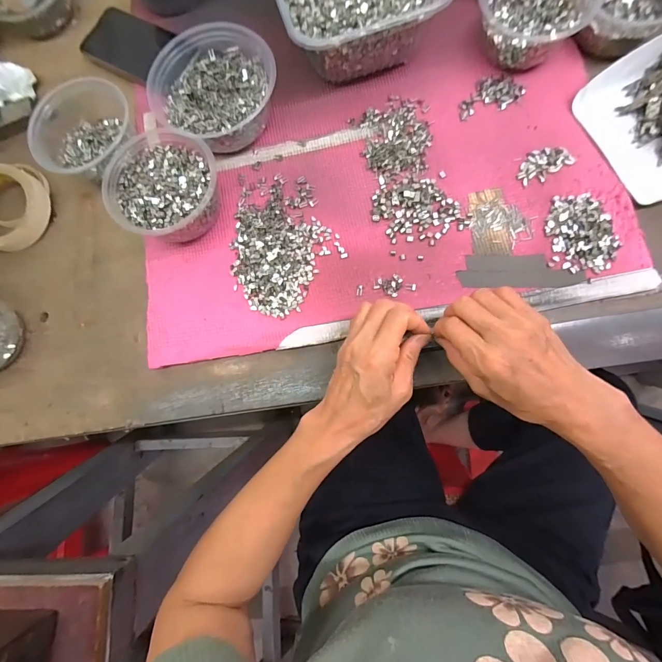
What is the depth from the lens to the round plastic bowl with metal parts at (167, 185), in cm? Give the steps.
Edge pixels: (101, 185), (217, 185)
Physical span across the line of sight ≈ 12.5 cm
Span in the image = 217 − 101 = 116 px
Focal length ≈ 350 px
Distance = focal length × physical span ÷ span in the image = 350 × 12.5 ÷ 116 = 37.7 cm
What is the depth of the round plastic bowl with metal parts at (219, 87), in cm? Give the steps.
Edge pixels: (214, 21), (215, 153)
Physical span across the line of sight ≈ 14.9 cm
Span in the image = √((215 − 214)² + (153 − 21)²) = 132 px
Distance = focal length × physical span ÷ span in the image = 350 × 14.9 ÷ 132 = 39.5 cm
